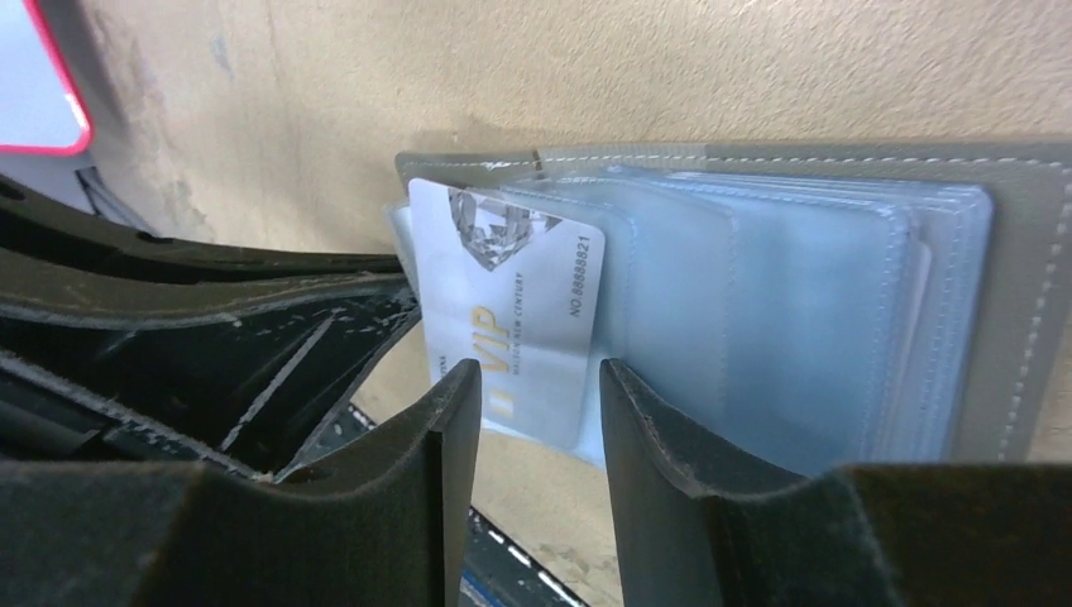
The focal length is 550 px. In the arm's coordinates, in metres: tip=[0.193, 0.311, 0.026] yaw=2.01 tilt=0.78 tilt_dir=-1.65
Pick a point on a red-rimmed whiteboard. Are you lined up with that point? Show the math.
Red-rimmed whiteboard: at (46, 127)
Spot straight below the gripper: (556, 357)
Gap right in the picture ≈ -0.409 m
Gap up in the picture ≈ 0.012 m
Picture right, in the arm's axes = (cos(yaw), sin(yaw)) = (cos(2.01), sin(2.01)) = (-0.425, 0.905)
Picture up, in the arm's axes = (-sin(yaw), cos(yaw)) = (-0.905, -0.425)
Move = gap right × picture right + gap up × picture up = -0.409 × (-0.425, 0.905) + 0.012 × (-0.905, -0.425) = (0.163, -0.375) m
Goal = tip + move = (0.193, 0.311) + (0.163, -0.375) = (0.356, -0.064) m
Distance to move = √(0.163² + (-0.375)²) = 0.409 m
Lined up (within 0.02 m)? 0.409 ≥ 0.02, so no
